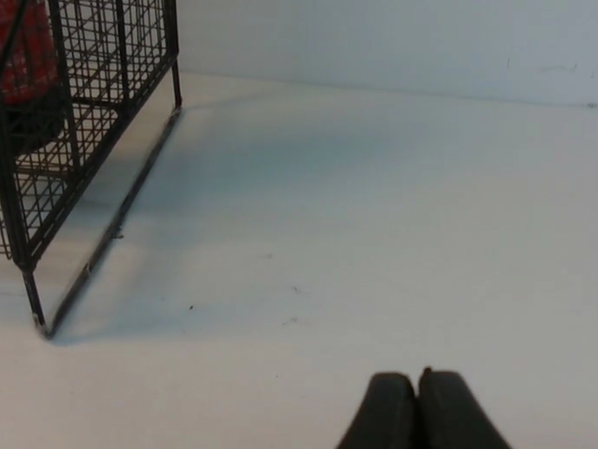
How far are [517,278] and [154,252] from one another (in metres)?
0.186

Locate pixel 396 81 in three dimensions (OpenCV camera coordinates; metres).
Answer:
(0.073, -0.108, 0.586)

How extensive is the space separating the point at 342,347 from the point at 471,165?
196 millimetres

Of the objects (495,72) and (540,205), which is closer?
(540,205)

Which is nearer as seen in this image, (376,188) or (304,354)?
(304,354)

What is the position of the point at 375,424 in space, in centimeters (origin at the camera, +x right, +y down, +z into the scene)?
(0.9, 2.3, 9.1)

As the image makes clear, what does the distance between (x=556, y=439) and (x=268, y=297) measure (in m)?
0.146

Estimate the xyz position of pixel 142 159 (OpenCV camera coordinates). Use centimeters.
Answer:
(-9.4, -3.9, 48.4)

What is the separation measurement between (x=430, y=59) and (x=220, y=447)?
363 mm

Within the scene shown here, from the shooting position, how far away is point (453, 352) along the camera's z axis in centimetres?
35.0

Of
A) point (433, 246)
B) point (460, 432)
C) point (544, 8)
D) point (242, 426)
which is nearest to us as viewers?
point (460, 432)

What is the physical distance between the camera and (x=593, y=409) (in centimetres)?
32.3

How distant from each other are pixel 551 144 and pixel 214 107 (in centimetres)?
23.5

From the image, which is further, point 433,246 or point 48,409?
point 433,246

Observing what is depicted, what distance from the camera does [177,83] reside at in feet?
1.785

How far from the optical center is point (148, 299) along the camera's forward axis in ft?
1.229

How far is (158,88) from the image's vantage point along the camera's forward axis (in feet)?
1.860

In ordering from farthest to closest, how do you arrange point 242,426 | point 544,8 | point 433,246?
1. point 544,8
2. point 433,246
3. point 242,426

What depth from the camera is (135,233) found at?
41.9 centimetres

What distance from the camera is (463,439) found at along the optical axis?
0.084 meters

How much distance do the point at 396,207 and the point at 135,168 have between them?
156 millimetres

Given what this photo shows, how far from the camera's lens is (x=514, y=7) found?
0.544 metres

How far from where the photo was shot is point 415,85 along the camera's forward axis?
0.586 metres
